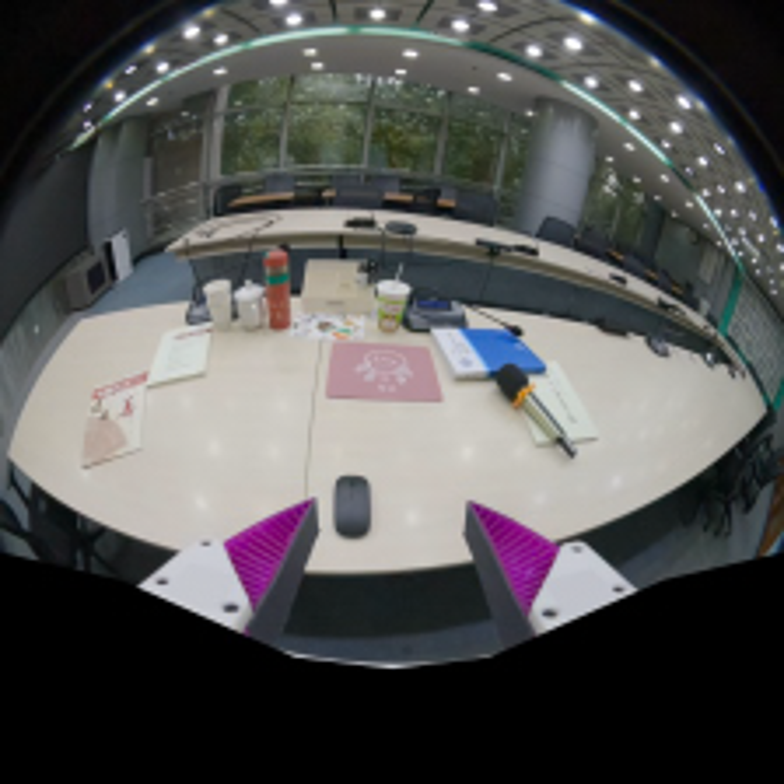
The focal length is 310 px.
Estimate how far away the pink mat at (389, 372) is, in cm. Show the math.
True size ~ 25.5 cm
Edge pixels: (330, 372), (435, 372)
Size in pixels = 435 - 330 = 105 px
Distance from the camera = focal length * true size / size in pixels = 310 * 25.5 / 105 = 75.3 cm
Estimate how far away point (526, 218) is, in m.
3.526
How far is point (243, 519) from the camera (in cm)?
42.2
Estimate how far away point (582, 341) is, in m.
1.026
